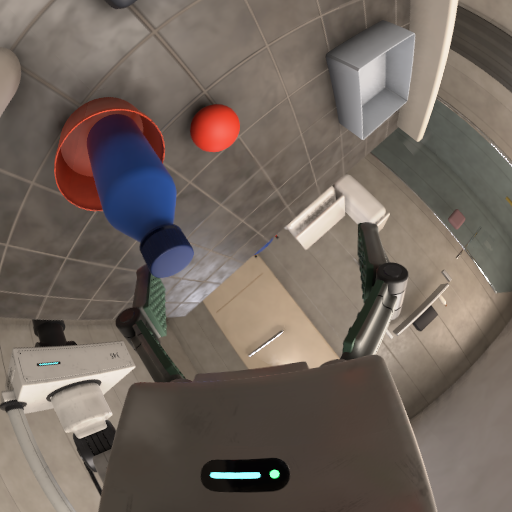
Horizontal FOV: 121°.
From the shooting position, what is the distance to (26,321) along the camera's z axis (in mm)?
1207

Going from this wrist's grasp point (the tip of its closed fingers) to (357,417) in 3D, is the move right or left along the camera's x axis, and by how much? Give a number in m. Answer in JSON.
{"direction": "right", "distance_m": 0.023}

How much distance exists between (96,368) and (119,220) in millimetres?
619

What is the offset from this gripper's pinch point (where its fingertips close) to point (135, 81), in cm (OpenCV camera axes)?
(-10.8, -15.8, 0.1)

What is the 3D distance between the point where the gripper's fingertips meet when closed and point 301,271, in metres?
2.323

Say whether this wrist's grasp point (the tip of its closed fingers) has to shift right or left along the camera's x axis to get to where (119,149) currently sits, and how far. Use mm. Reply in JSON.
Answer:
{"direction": "left", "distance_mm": 94}

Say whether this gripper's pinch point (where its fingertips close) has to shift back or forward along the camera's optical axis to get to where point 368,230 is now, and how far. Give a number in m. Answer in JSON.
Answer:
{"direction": "back", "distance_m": 0.025}

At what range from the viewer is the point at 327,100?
1.069 ft

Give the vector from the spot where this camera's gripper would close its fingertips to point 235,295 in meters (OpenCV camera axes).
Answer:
(-0.220, 0.423, 2.421)

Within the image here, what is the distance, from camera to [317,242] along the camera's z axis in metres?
2.421

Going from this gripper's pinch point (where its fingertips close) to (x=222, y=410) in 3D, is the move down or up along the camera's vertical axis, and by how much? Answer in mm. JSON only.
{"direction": "down", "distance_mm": 36}

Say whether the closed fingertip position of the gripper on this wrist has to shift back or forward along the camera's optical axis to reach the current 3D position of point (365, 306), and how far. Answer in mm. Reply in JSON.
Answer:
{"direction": "back", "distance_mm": 71}

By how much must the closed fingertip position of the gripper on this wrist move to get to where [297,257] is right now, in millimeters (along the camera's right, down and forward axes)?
(427, 14, 2311)

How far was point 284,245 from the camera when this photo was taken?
8.333 feet

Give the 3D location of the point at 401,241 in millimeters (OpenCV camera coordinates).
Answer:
(1447, -144, 2113)

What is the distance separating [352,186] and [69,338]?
8.476ft

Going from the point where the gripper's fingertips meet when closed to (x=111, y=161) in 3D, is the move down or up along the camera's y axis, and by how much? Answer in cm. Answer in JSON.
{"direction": "up", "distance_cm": 6.4}

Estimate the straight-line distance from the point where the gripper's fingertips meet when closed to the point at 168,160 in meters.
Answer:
0.183

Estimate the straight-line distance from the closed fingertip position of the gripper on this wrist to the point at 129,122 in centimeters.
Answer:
15.9

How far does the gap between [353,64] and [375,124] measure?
172mm
